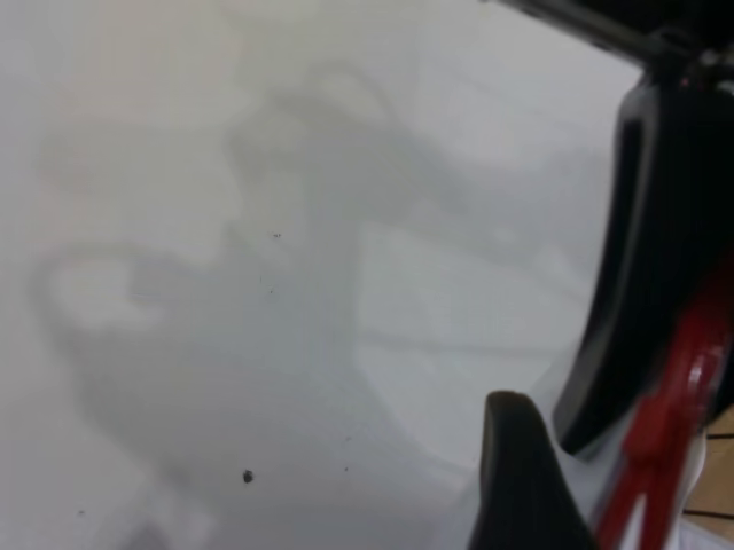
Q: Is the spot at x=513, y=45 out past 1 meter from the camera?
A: No
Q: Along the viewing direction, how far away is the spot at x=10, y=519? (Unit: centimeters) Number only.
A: 22.7
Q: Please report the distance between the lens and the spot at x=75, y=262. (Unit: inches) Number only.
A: 10.7
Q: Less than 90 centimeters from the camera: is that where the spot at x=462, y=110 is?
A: Yes
